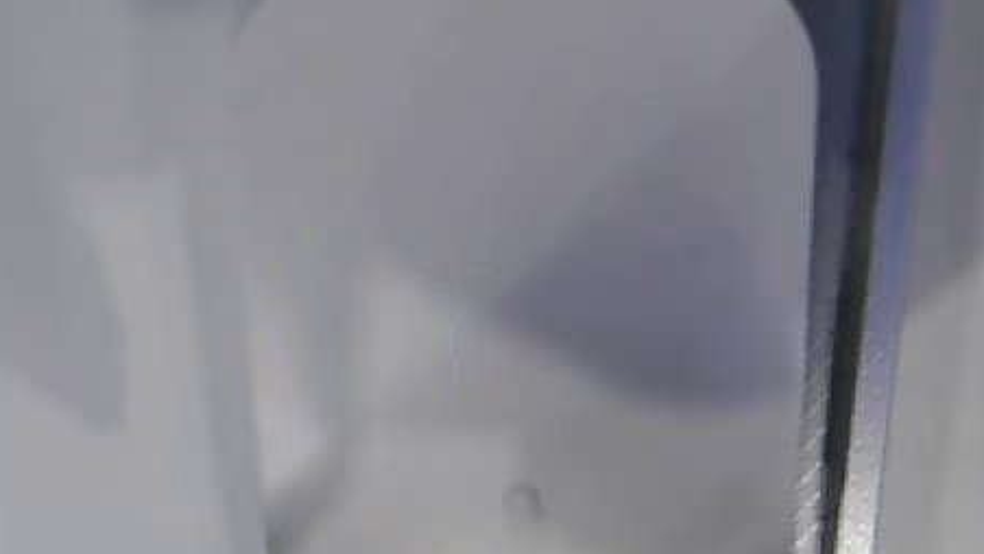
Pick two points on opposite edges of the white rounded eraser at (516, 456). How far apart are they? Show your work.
Actual size ≈ 6.1 cm
Edges: (260, 456), (797, 456)
Size in pixels = 797 - 260 = 537 px
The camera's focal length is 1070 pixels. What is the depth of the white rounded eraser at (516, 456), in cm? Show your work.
Distance from the camera = focal length · actual size / size in pixels = 1070 · 6.1 / 537 = 12.2 cm
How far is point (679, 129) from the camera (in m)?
0.114
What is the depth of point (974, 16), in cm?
14.1
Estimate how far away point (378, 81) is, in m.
0.115
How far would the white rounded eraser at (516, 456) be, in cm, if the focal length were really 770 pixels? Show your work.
Distance from the camera = focal length · actual size / size in pixels = 770 · 6.1 / 537 = 8.7 cm
